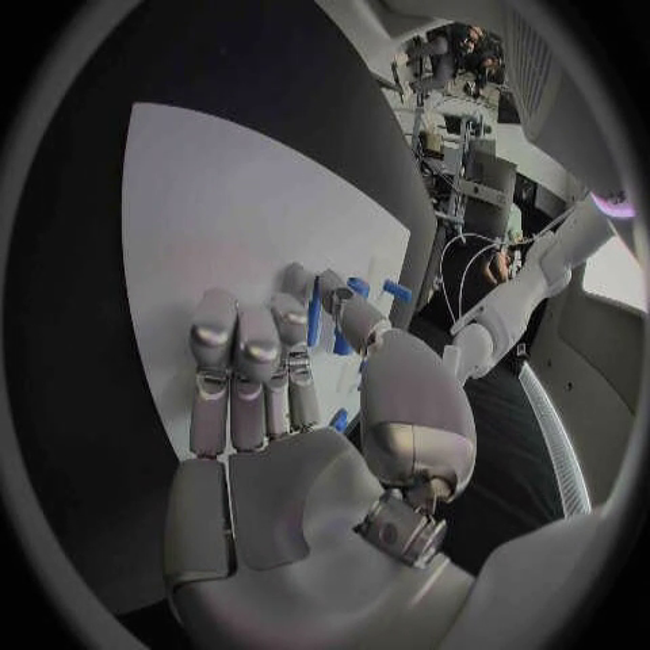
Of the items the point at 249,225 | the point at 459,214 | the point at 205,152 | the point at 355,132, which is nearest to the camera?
the point at 205,152

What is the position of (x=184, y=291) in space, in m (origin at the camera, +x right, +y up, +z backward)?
(-0.070, 0.014, -0.078)

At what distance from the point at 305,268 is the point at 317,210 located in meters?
0.038

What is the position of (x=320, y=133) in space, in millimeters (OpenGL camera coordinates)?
(0, 112, -105)

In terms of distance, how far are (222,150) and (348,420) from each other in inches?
18.10

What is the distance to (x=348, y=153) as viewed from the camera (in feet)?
0.436

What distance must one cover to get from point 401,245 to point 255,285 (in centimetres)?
28.2

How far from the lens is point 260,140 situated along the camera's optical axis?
0.258ft

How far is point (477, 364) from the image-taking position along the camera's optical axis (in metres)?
0.275

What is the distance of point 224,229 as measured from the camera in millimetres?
84

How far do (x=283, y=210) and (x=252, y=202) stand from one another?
0.023 meters

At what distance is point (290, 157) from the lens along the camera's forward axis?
0.096m

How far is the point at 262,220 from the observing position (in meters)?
0.099

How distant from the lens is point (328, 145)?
115 mm

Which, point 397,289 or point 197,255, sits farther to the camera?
point 397,289

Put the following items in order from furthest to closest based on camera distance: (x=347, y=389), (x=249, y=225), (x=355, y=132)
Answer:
(x=347, y=389), (x=355, y=132), (x=249, y=225)

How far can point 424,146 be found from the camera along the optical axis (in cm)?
93.4

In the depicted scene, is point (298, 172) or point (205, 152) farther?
point (298, 172)

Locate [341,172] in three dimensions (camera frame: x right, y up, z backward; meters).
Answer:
(0.019, 0.104, -0.135)

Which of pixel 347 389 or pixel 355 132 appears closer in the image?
pixel 355 132

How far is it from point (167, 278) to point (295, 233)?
0.277ft

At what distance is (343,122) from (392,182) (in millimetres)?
121

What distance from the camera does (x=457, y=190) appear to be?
851 mm
